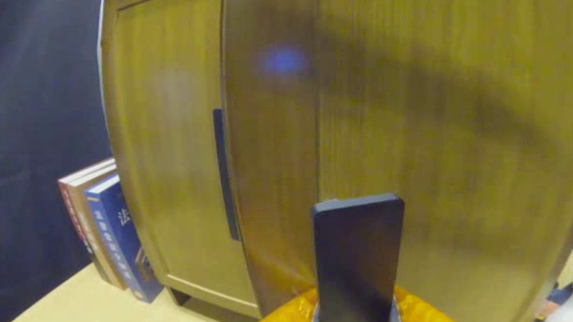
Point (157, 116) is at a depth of 348 millimeters.
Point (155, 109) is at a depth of 346 millimeters.
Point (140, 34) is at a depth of 319 millimeters.
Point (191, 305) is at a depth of 528 millimeters.
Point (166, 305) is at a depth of 529 millimeters.
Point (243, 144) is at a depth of 136 millimeters.
